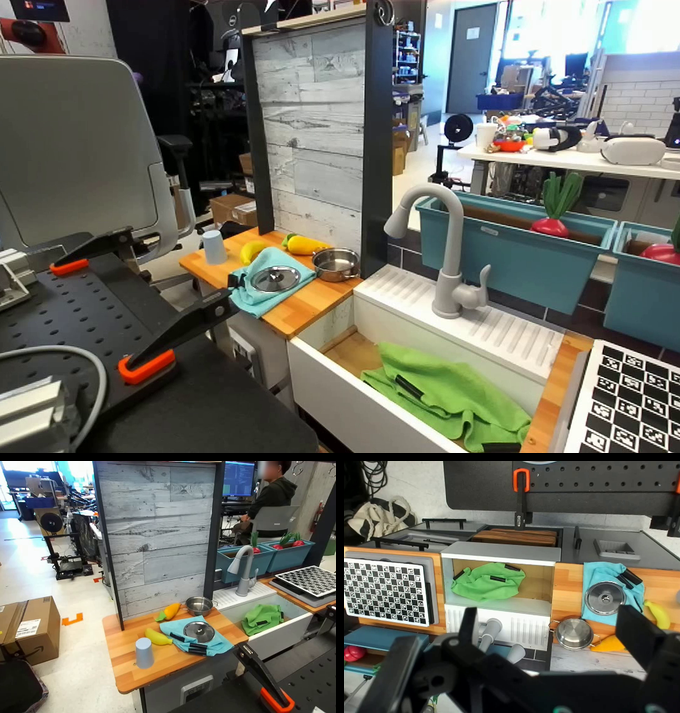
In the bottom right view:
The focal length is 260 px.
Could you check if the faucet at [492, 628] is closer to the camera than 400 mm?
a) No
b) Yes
a) No

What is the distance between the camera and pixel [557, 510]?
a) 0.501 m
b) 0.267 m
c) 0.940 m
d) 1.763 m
a) 0.501 m

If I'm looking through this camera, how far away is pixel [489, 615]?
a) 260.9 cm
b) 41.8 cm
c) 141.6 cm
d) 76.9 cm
d) 76.9 cm

